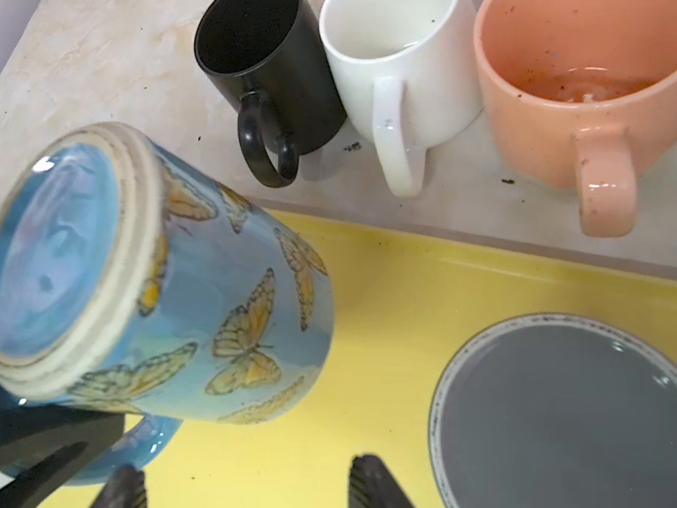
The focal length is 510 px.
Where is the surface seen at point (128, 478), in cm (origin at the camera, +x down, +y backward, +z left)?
(3.6, -8.6, 3.6)

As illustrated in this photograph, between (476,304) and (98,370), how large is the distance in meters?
0.22

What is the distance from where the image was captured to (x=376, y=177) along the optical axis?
35.3 centimetres

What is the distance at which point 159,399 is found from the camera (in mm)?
156

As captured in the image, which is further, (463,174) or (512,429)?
(463,174)

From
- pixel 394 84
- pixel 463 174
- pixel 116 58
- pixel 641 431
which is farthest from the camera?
pixel 116 58

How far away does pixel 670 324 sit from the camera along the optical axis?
269mm

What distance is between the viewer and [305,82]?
0.32 metres

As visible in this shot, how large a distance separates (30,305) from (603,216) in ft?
0.71

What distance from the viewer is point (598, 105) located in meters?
0.22

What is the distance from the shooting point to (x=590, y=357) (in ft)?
0.56

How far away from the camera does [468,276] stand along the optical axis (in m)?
0.31

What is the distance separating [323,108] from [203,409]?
0.23 meters

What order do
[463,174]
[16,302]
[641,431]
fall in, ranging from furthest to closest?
[463,174]
[641,431]
[16,302]

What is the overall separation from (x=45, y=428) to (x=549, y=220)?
0.27m

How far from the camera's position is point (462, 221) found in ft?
1.06

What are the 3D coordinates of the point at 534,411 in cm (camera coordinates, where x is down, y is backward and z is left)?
(4.3, -17.2, -5.6)

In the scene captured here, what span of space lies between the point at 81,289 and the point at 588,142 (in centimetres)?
20.4

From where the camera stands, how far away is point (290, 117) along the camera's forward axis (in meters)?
0.34

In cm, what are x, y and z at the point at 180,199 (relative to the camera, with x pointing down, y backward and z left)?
(-1.5, -14.3, 4.7)

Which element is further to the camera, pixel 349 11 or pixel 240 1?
pixel 240 1

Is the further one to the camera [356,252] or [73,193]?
[356,252]

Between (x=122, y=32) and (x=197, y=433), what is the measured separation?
1.373ft
